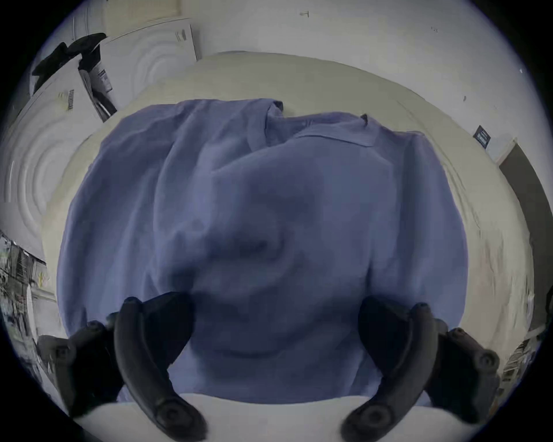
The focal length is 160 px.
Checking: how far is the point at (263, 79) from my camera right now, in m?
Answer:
Maybe 0.239 m.
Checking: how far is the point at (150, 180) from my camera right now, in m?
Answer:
Maybe 0.116 m.
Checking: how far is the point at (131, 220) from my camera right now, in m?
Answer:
Maybe 0.102 m.
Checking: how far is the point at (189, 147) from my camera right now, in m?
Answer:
Maybe 0.123 m.
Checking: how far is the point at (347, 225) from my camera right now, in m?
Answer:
Maybe 0.098 m.
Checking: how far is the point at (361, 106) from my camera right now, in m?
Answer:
Maybe 0.195 m.
